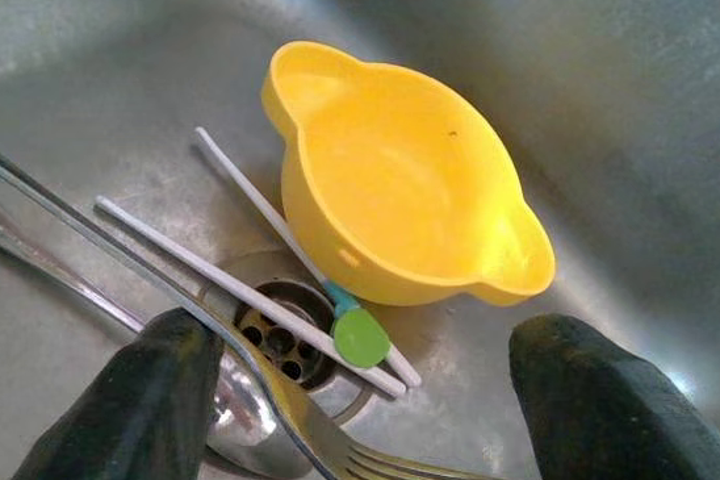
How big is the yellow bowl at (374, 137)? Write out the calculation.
Physical span: about 11.7 cm
Edge pixels: (332, 47), (448, 296)
Apparent span = sqrt((448 - 332)^2 + (296 - 47)^2) = 275 px
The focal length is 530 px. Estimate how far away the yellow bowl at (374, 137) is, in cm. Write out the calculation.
Distance = focal length * physical span / apparent span = 530 * 11.7 / 275 = 22.5 cm
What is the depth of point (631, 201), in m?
0.251
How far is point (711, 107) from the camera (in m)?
0.210
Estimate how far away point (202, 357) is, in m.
0.084
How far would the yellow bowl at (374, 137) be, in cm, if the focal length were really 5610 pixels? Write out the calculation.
Distance = focal length * physical span / apparent span = 5610 * 11.7 / 275 = 238.7 cm
